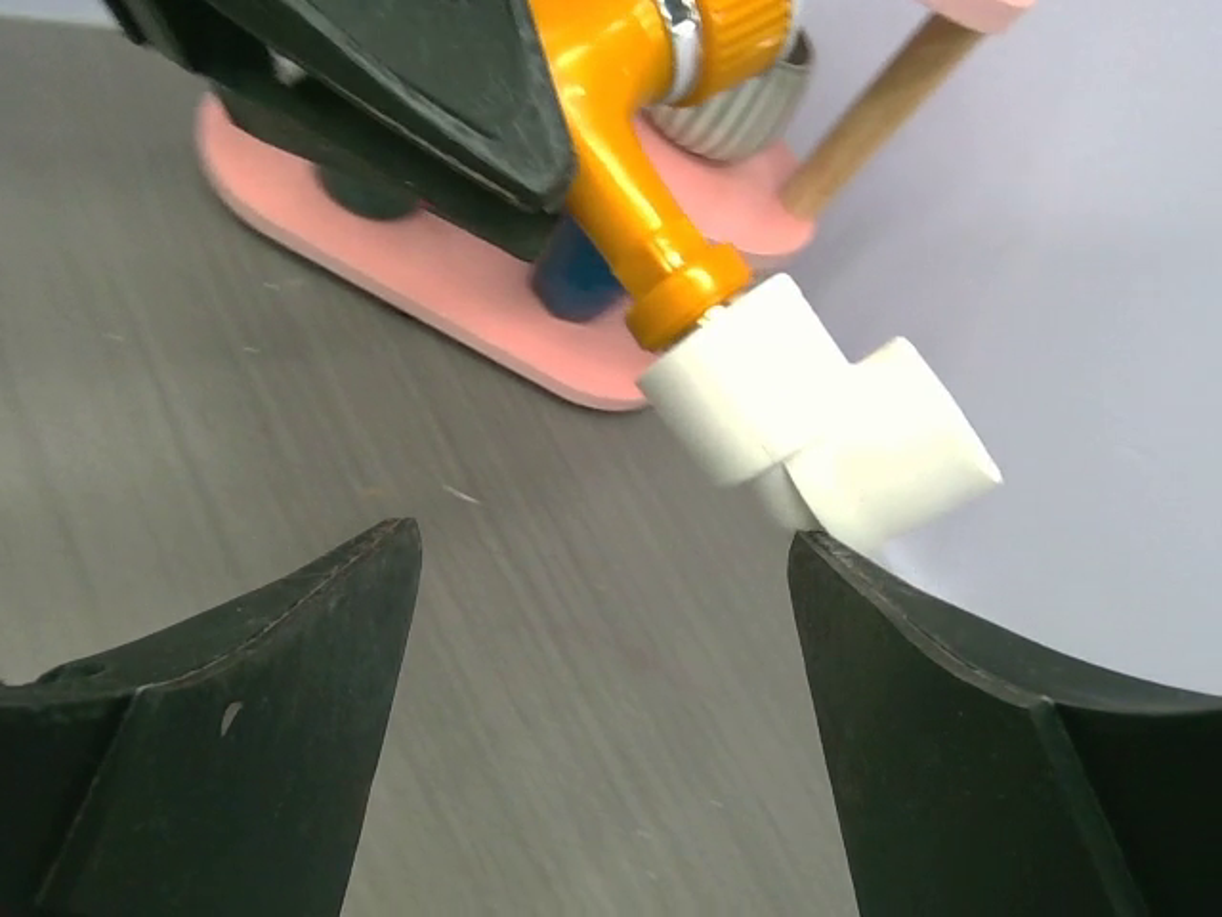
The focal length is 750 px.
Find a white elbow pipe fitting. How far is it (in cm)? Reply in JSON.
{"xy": [863, 449], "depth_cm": 15.1}
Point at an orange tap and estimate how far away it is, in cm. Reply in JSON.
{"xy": [608, 48], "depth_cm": 14.3}
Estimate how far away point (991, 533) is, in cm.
61.0
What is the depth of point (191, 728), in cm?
7.3
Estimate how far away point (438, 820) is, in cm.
38.7
